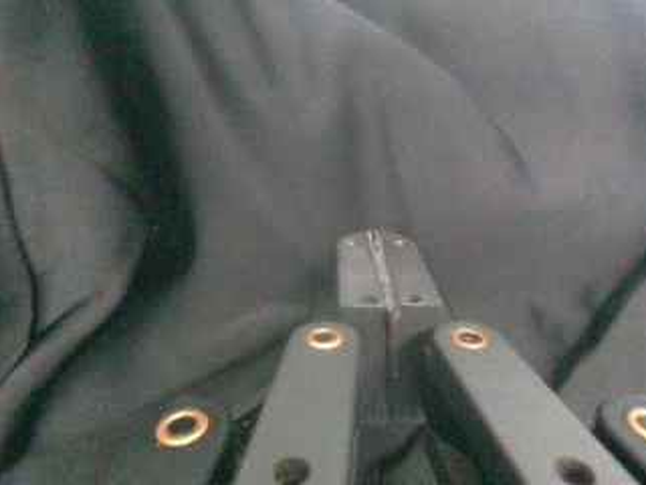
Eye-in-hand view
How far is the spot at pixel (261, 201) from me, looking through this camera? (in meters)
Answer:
0.145 meters
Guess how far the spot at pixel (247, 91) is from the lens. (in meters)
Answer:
0.150 meters
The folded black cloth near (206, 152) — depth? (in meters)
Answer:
0.141 meters
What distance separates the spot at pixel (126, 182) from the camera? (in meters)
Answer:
0.136 meters
